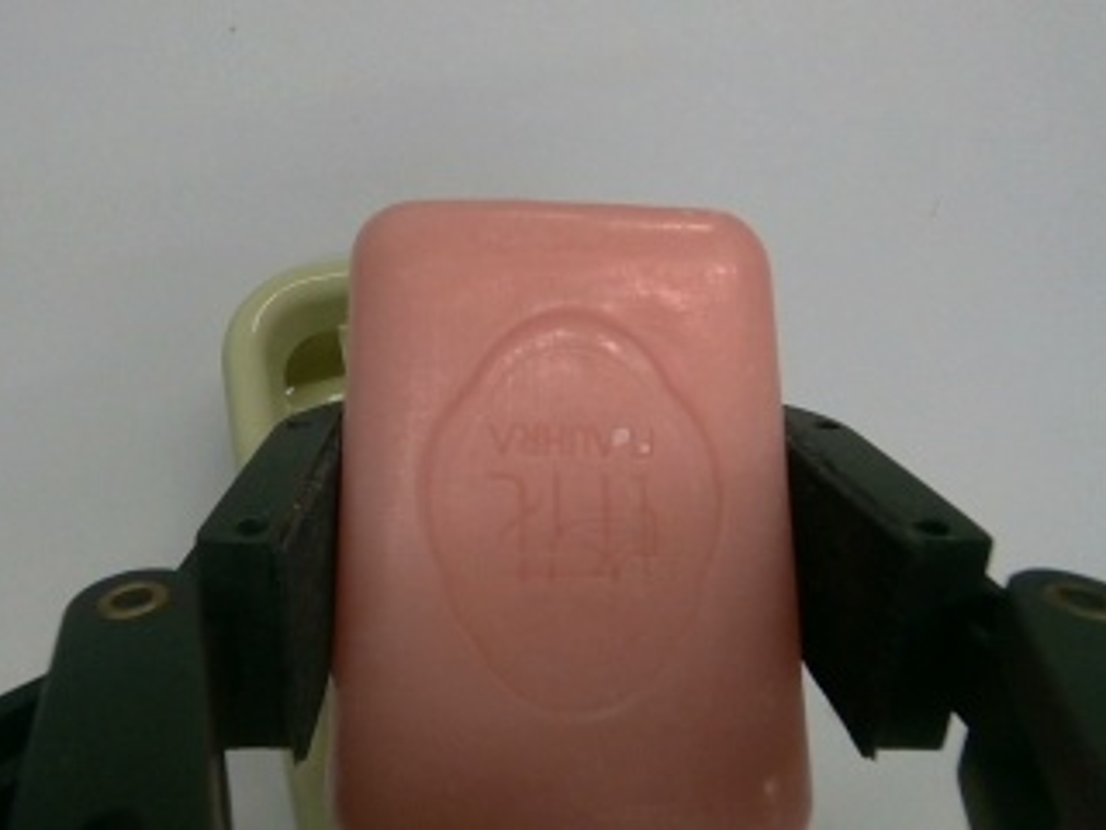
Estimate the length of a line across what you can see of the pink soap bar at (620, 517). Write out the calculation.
Physical size ≈ 4.4 cm
Opposite edges: (343, 517), (786, 517)
Size in the image = 786 − 343 = 443 px
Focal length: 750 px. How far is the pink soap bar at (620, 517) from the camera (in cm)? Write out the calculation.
Distance = focal length × physical size / size in the image = 750 × 4.4 / 443 = 7.4 cm
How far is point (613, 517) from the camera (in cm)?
7.1
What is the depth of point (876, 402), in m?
0.192
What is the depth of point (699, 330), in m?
0.076
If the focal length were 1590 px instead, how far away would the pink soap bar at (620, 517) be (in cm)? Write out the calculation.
Distance = focal length × physical size / size in the image = 1590 × 4.4 / 443 = 15.8 cm
